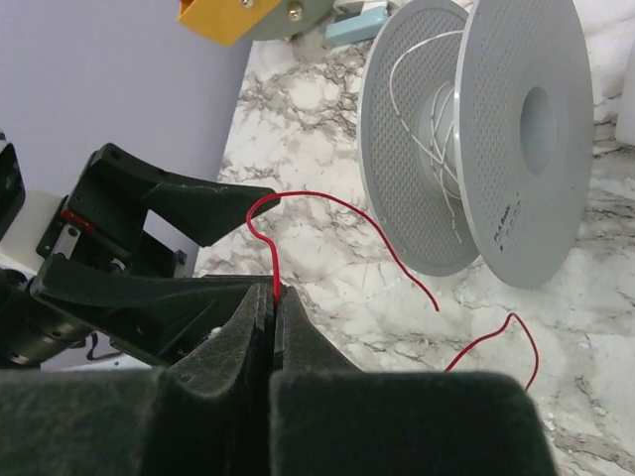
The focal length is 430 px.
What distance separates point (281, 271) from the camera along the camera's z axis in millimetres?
600

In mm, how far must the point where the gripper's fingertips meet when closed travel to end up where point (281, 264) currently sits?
456

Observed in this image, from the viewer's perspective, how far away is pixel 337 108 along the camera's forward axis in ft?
1.859

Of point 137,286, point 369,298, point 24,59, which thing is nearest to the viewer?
point 137,286

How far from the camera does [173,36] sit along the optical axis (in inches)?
28.03

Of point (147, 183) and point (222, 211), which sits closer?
point (147, 183)

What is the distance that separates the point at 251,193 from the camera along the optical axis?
290mm

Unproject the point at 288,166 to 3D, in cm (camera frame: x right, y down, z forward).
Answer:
(-4.4, -10.4, 62.6)

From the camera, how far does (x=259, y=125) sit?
696mm

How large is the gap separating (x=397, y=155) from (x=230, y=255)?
0.473 metres

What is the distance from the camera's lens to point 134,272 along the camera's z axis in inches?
10.30

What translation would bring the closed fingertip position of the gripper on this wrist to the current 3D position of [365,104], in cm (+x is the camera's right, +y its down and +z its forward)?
(4.2, -9.8, 10.6)

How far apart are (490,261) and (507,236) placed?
0.85 inches

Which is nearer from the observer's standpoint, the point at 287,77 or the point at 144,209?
the point at 144,209

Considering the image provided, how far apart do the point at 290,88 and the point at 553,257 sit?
0.469 meters

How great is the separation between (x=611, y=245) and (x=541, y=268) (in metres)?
0.082

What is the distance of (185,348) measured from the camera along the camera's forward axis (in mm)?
244

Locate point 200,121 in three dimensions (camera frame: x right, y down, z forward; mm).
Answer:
(-214, -213, 777)

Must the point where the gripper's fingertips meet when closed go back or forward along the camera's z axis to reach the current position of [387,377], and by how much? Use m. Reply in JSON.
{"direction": "back", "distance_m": 0.115}

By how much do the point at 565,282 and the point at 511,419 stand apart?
1.186 ft

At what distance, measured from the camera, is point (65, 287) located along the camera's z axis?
0.657 ft

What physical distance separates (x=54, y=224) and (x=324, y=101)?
42.5cm

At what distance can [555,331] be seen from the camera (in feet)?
1.129

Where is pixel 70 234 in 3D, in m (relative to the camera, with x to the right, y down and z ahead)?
(-0.145, -0.002, 0.243)

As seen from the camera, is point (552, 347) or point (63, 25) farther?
point (63, 25)

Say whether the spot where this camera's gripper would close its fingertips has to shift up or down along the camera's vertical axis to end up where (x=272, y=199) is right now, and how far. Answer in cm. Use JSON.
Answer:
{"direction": "up", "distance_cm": 4.6}

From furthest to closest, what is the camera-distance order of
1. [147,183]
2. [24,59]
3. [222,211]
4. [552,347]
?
[24,59]
[552,347]
[222,211]
[147,183]
